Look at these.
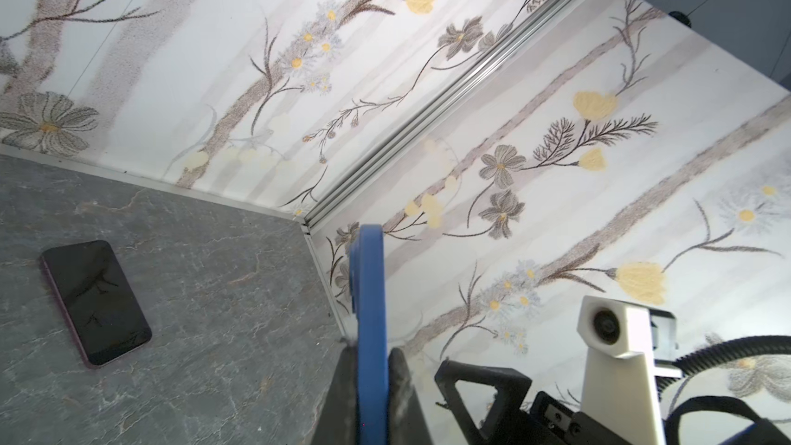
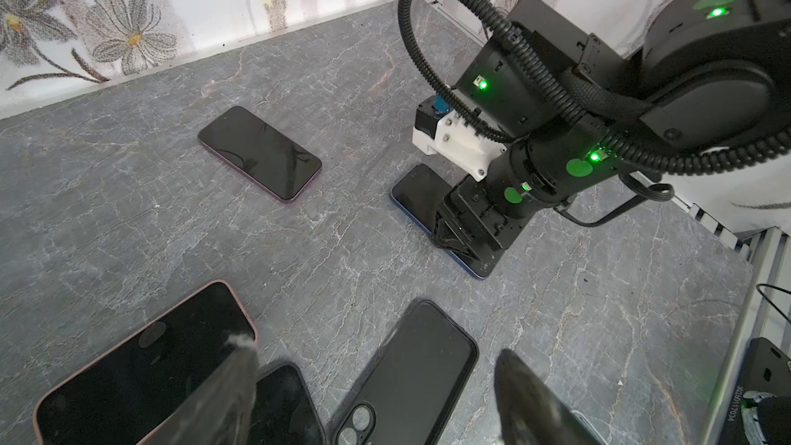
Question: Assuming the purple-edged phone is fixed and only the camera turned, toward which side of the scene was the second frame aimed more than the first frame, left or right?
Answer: Left.

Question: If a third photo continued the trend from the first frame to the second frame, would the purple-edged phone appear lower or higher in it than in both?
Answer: Higher.

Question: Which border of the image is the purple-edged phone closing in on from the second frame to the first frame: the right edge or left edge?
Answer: Left edge.

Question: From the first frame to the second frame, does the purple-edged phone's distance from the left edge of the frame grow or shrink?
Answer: Grow.

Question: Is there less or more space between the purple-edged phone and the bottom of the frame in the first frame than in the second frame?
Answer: Less.

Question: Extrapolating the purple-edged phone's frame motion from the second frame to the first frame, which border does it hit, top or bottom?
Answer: Bottom.

